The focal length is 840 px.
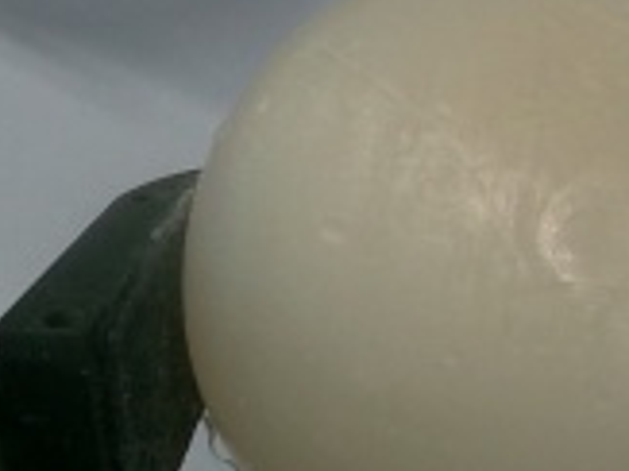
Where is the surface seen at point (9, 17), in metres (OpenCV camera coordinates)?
(-0.070, -0.052, 0.206)

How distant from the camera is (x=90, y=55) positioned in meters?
0.195

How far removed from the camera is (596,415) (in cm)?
6.1

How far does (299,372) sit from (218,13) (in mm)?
136

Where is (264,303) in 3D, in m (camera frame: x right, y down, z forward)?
(-0.004, 0.005, 0.071)

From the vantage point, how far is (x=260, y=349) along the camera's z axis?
2.80 inches

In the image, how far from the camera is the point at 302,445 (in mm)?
69

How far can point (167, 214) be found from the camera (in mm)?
88

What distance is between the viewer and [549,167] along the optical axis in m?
0.063

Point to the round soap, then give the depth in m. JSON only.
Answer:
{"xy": [519, 279], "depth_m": 0.062}

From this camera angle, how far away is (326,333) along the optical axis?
6.7 centimetres

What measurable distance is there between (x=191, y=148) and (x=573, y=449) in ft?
0.427

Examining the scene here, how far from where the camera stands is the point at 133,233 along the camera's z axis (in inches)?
3.30
